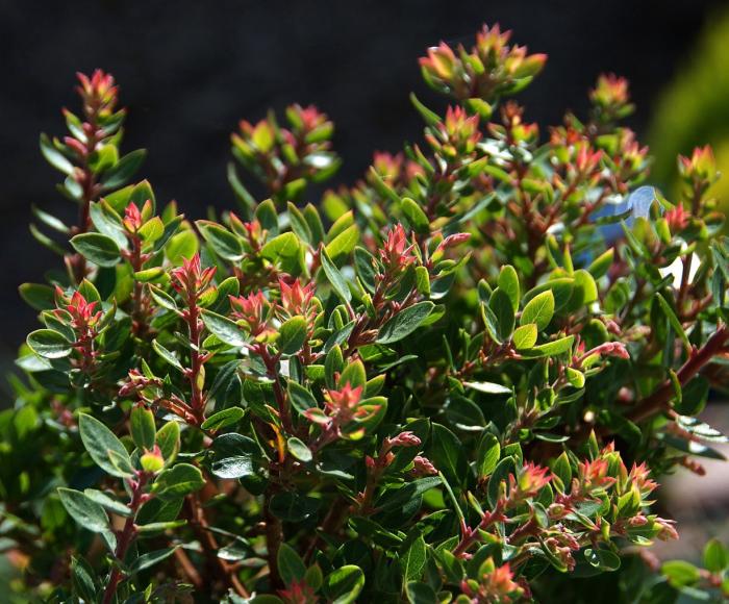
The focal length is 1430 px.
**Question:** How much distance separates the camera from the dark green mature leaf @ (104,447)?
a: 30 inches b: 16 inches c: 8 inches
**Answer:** b

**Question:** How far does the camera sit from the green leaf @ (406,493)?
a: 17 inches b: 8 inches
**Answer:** a

